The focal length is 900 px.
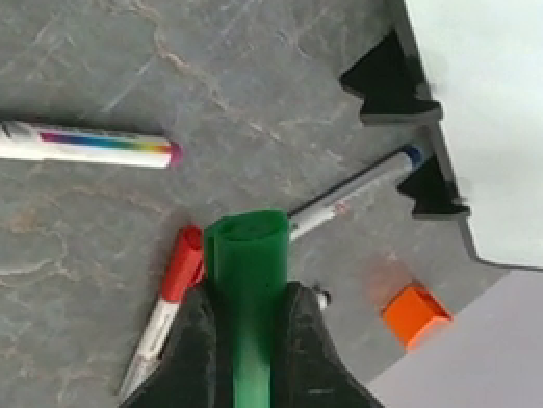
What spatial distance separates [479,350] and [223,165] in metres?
0.622

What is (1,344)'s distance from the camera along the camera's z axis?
1.122ft

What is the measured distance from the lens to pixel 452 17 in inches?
11.24

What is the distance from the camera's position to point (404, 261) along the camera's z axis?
61.0cm

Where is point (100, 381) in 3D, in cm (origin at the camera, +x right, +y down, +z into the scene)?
(-8.2, 8.5, 43.2)

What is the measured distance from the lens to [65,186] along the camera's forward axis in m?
0.289

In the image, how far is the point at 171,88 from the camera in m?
0.284

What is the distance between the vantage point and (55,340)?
14.54 inches

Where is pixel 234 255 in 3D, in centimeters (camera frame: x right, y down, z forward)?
(-0.5, 0.7, 13.1)

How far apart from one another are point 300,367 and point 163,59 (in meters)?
0.178

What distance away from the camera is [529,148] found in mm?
389

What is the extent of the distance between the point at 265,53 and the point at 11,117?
0.304 feet

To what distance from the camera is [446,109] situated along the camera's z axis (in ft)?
1.184

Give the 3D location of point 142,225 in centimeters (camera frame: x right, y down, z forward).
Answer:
(-4.9, 0.8, 34.0)

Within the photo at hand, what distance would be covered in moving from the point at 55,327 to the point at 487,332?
62.9 centimetres

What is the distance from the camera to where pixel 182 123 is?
0.305 metres
